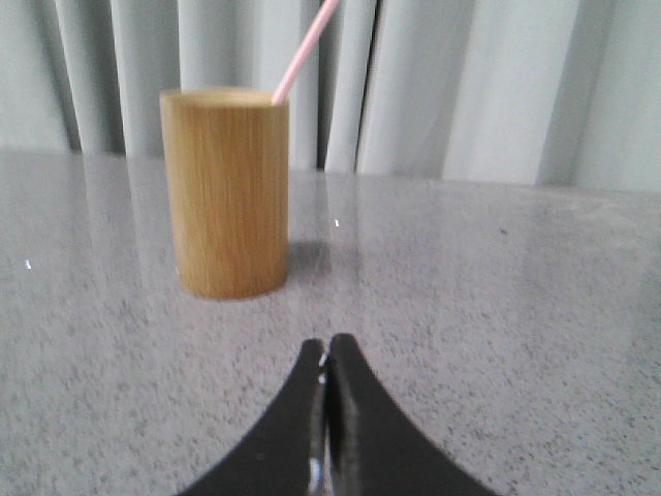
To grasp the holder, what opening width is needed?
=> My estimate is 0.078m.
What is the length of the holder at its widest or tallest, whichever is longer?
=> It measures roughly 0.150m.
How far apart are the chopstick at [303, 51] and the holder at [226, 206] in real space, point to point?
=> About 0.114m apart.
